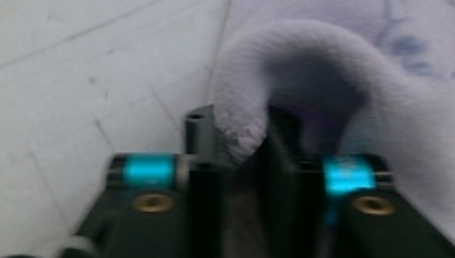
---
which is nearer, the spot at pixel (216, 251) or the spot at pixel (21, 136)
Pretty sure it's the spot at pixel (216, 251).

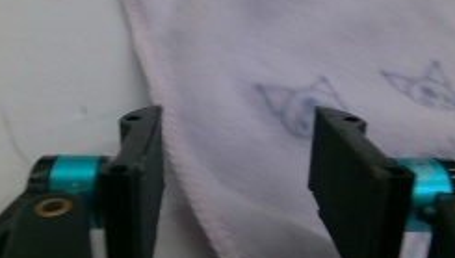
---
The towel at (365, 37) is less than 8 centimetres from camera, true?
no

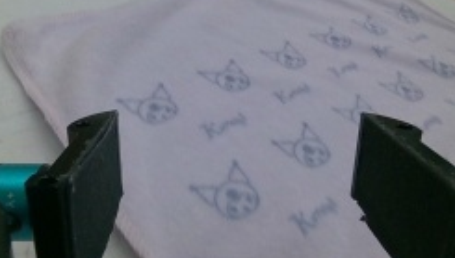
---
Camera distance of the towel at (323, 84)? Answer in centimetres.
Close to 25.9 centimetres.

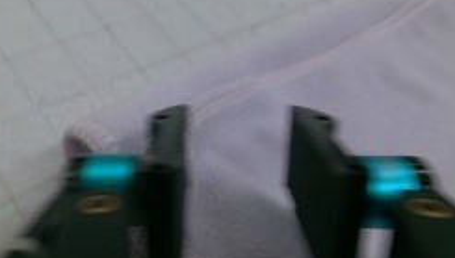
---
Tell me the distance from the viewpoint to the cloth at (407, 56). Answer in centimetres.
Close to 20.7 centimetres.

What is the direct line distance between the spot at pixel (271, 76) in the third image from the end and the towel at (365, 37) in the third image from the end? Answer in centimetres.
About 5.5 centimetres, straight-line.

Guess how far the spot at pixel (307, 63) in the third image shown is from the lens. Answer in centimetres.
The spot at pixel (307, 63) in the third image shown sits about 27.2 centimetres away.

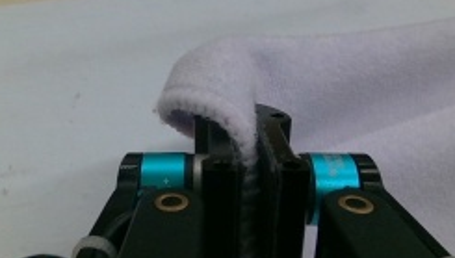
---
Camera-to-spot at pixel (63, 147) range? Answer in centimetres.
18.3 centimetres.

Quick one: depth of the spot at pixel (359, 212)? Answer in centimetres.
It's roughly 7.3 centimetres from the lens.

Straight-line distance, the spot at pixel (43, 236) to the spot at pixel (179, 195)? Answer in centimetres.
Around 10.6 centimetres.

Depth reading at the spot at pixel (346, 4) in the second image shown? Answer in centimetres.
Maybe 17.7 centimetres.

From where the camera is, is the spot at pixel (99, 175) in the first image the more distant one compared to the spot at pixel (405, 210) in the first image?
yes

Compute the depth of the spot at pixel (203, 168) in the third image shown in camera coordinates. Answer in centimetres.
It's roughly 18.6 centimetres from the lens.

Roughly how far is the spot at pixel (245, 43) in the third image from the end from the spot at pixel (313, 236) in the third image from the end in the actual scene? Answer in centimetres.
approx 14.2 centimetres

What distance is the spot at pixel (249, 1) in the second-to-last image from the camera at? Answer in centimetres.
It's about 19.5 centimetres away.

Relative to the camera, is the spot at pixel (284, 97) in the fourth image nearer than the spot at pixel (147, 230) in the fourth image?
no

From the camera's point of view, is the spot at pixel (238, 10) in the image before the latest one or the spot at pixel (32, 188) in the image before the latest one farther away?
The more distant is the spot at pixel (238, 10) in the image before the latest one.

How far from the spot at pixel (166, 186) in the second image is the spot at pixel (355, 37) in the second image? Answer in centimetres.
Close to 10.9 centimetres.

